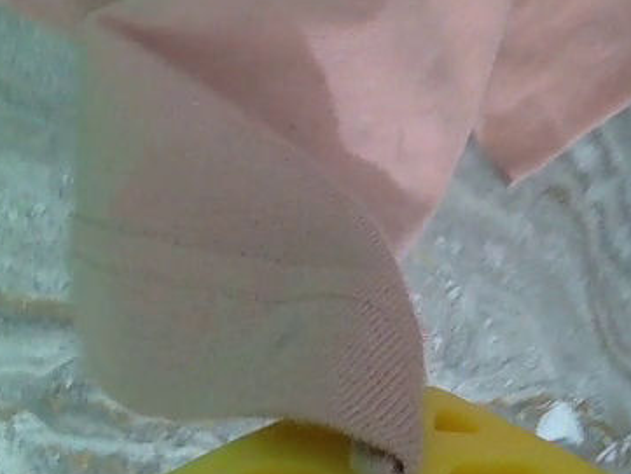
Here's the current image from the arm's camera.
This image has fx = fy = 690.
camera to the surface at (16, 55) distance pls Roughly 8.2 inches.
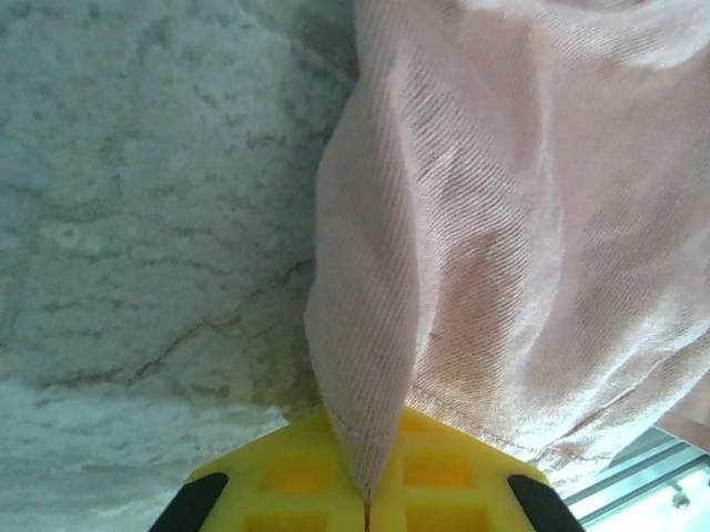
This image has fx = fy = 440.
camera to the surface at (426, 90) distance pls Roughly 2.6 inches.
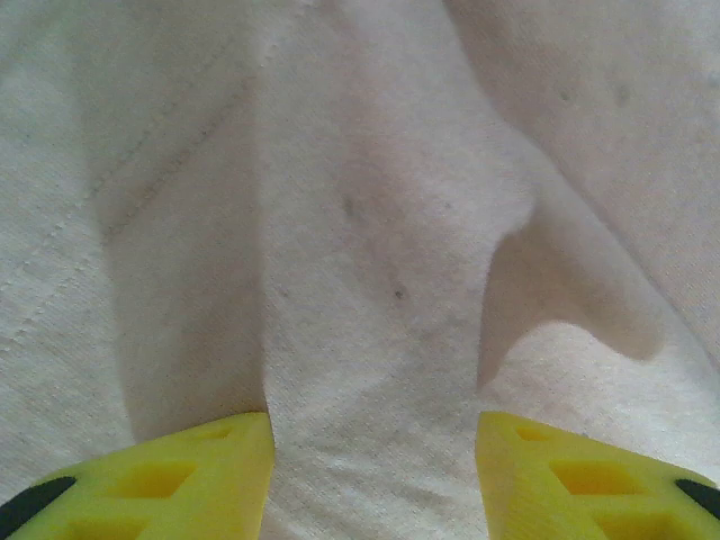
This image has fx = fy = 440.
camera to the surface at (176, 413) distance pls Roughly 3.5 inches.
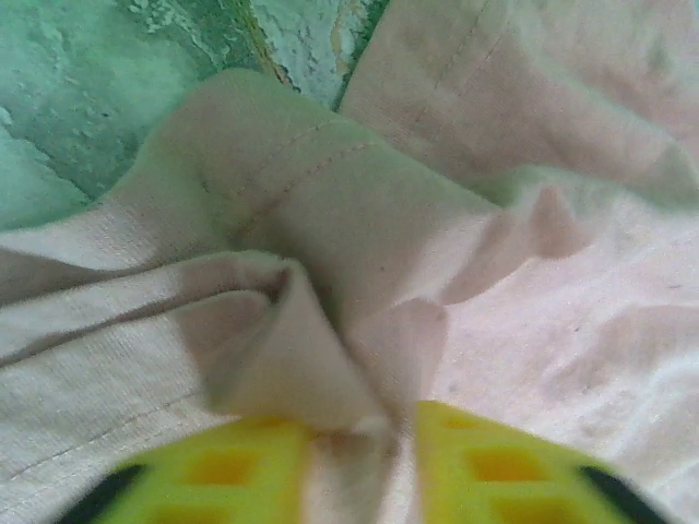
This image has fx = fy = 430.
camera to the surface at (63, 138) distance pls Roughly 2.9 inches.
